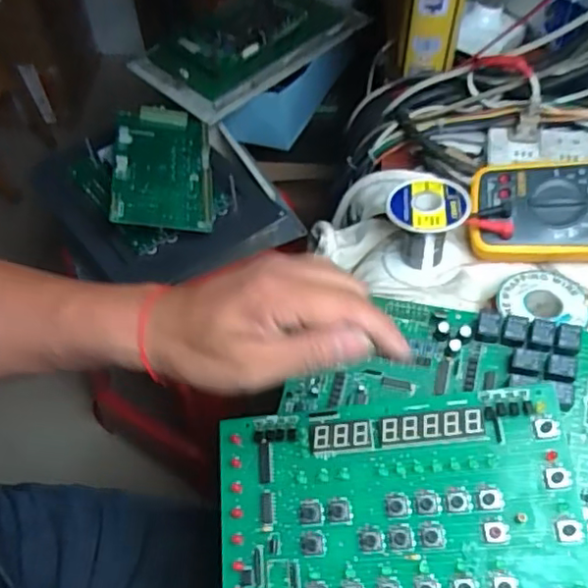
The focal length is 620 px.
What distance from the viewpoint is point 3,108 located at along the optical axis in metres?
1.573

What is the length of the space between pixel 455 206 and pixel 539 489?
231 millimetres

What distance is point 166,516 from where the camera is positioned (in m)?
0.562

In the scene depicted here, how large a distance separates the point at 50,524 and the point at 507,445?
0.390 meters

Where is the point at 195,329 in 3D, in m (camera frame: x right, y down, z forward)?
(-0.052, 0.019, 0.326)

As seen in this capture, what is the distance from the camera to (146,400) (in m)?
1.010

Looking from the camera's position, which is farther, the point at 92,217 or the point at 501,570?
the point at 92,217

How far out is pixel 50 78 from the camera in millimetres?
1590

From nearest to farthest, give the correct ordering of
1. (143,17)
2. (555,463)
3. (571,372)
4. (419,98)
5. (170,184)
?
(555,463)
(571,372)
(419,98)
(170,184)
(143,17)

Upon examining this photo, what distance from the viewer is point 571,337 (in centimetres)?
43.0

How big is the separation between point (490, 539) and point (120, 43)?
2.055 m

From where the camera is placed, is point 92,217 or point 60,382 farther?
point 60,382

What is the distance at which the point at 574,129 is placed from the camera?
0.633 meters

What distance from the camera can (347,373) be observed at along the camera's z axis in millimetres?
454

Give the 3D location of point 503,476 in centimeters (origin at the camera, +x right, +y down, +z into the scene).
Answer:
(12.6, 11.1, 37.3)

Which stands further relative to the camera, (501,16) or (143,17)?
(143,17)

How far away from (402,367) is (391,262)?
126 mm

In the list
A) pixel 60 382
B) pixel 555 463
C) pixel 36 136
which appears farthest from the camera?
pixel 36 136

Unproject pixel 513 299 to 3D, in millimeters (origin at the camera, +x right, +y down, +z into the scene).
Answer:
(168, 6, 486)

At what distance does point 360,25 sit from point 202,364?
0.753 metres

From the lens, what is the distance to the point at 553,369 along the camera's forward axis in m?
0.425

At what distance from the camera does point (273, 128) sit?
0.911 meters

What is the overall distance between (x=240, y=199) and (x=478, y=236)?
0.361 m
